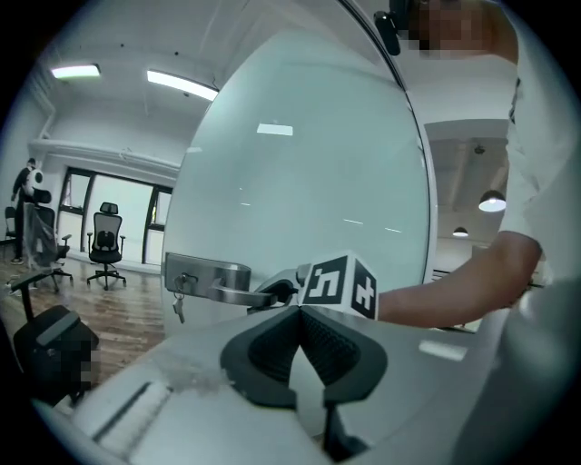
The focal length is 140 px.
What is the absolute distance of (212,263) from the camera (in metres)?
0.214

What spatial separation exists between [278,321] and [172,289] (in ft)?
0.781

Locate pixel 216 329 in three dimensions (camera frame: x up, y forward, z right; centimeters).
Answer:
(-5.3, 6.2, -4.3)

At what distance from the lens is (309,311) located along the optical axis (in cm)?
8.8

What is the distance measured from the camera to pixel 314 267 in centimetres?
15.3

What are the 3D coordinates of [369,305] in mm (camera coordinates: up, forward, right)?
(-66, 108, 71)

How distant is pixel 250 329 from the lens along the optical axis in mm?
64

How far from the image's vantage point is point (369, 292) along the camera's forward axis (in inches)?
4.54

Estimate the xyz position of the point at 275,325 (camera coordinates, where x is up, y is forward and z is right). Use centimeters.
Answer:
(-5.3, 7.0, -1.0)

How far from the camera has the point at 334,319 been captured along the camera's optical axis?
0.239ft

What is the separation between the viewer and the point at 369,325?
0.210 ft

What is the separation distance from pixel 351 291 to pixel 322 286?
1.22 inches

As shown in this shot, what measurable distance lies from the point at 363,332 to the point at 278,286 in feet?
0.578

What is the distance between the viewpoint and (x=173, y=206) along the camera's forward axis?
0.837ft

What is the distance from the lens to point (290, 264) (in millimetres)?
319

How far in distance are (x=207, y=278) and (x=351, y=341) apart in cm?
23.2
